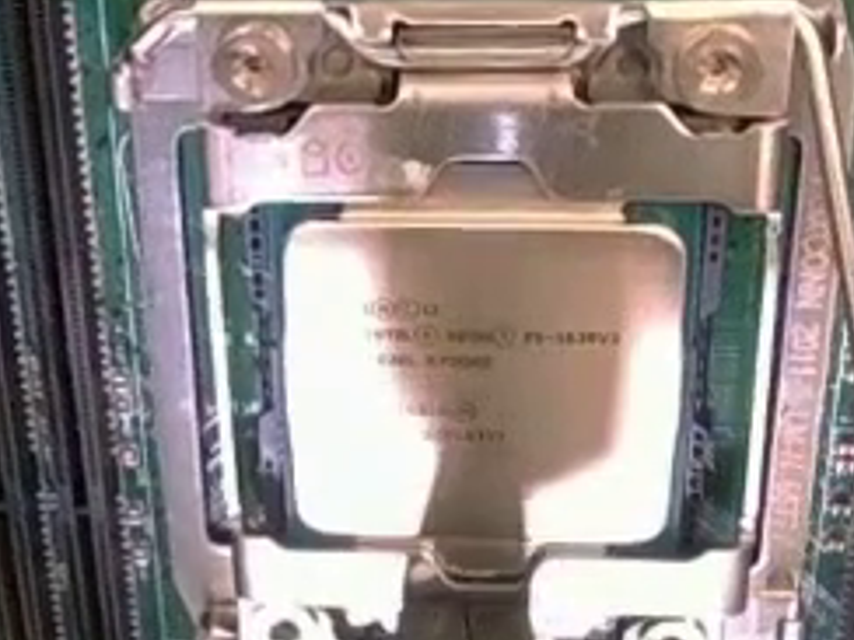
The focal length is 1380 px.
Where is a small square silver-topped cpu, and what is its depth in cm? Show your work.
Location: (477, 361)
Edge pixels: (285, 377), (684, 377)
Size in pixels = 684 - 285 = 399 px
True size ≈ 4.3 cm
Distance from the camera = focal length * true size / size in pixels = 1380 * 4.3 / 399 = 14.9 cm
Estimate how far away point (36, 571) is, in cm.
17.5
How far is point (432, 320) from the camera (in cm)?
14.8
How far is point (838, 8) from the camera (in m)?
0.14
